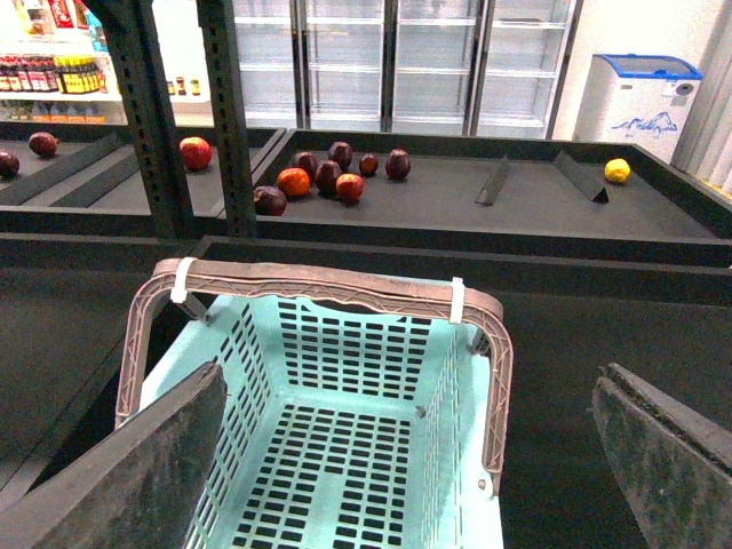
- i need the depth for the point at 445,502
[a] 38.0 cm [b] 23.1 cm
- a
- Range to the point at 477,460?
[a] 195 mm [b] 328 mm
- b
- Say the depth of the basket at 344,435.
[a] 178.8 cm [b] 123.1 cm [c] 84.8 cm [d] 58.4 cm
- d
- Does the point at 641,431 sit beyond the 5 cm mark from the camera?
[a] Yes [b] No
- a
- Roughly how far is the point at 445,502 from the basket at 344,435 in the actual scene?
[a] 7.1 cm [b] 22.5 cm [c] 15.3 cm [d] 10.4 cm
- b
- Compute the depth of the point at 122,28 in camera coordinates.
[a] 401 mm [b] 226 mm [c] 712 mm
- c
